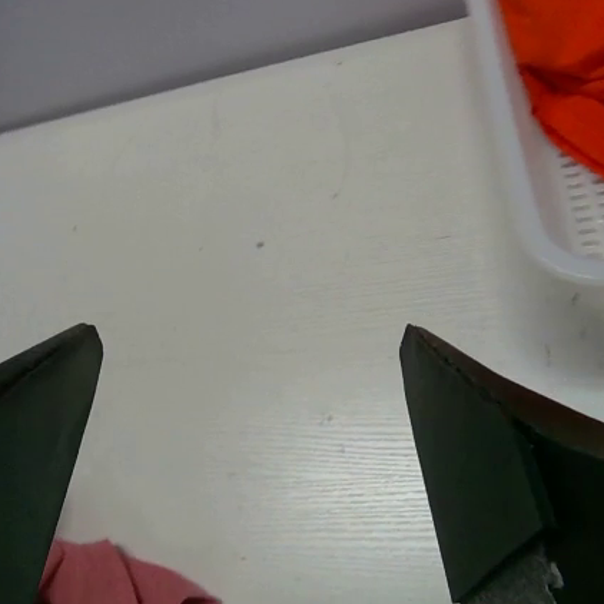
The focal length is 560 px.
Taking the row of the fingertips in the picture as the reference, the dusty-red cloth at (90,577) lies below it.
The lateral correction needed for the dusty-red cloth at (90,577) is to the left.
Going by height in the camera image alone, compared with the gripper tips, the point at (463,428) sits lower.
